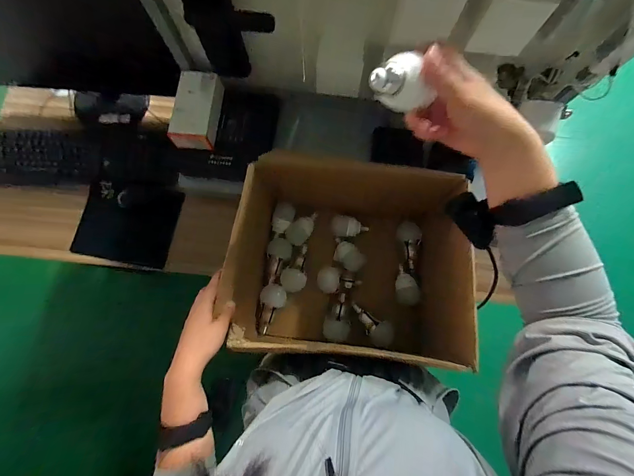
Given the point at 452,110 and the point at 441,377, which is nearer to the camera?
the point at 452,110

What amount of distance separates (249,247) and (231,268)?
0.210 feet

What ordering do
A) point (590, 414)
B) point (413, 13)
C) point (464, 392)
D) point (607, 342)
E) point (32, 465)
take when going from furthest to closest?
point (32, 465), point (464, 392), point (413, 13), point (607, 342), point (590, 414)

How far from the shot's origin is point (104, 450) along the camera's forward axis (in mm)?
1653

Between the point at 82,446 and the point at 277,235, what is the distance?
6.220 ft

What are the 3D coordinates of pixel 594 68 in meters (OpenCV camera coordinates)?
(0.456, -0.278, 0.480)

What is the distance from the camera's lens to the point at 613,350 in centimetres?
25.5

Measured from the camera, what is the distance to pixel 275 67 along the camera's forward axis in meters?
0.654

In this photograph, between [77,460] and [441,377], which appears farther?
[77,460]

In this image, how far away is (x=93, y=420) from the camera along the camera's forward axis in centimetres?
167.6

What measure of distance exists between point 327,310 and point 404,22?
55.6 centimetres

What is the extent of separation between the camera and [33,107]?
808mm

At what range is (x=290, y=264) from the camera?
0.660 m

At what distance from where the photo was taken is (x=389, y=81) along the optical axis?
251mm

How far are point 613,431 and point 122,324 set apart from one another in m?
2.161

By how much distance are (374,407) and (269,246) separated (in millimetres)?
445

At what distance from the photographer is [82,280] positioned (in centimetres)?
159.3

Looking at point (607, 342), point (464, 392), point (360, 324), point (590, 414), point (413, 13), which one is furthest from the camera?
point (360, 324)

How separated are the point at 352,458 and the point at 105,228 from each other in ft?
2.753

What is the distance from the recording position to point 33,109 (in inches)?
31.81

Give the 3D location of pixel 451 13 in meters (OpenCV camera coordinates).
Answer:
(0.194, -0.323, 0.421)

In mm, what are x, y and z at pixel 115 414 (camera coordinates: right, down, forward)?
(-1198, 1049, 1740)

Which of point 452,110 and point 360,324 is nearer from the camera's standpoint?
point 452,110
